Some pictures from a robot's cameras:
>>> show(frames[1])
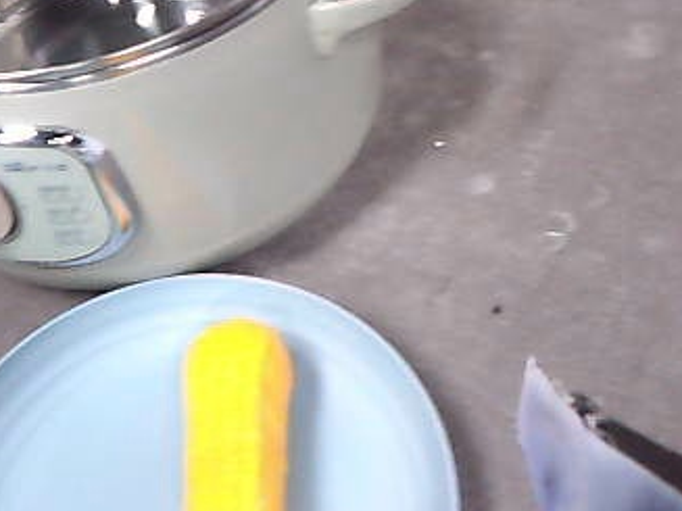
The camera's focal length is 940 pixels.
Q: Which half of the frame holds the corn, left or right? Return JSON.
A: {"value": "left"}
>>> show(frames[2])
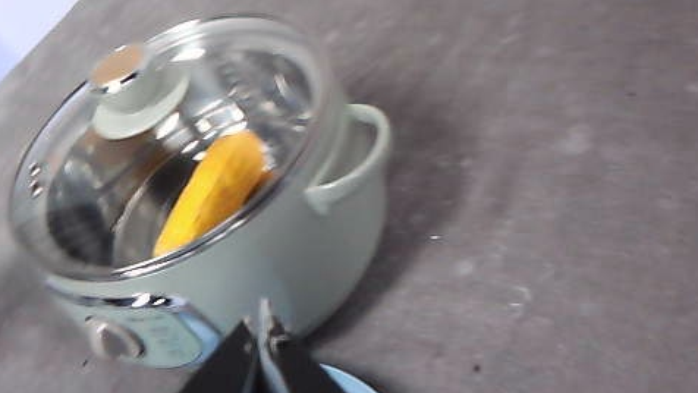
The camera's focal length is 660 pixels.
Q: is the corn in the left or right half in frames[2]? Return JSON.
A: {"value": "left"}
